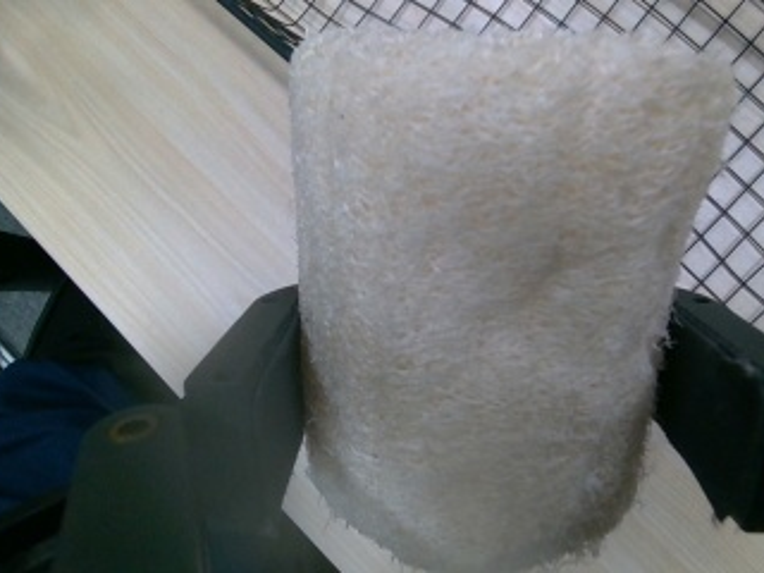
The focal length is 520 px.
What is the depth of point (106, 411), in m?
0.364
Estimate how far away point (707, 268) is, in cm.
21.6
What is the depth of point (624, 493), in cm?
8.2
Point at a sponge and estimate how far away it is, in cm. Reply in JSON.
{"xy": [488, 297], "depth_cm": 6.5}
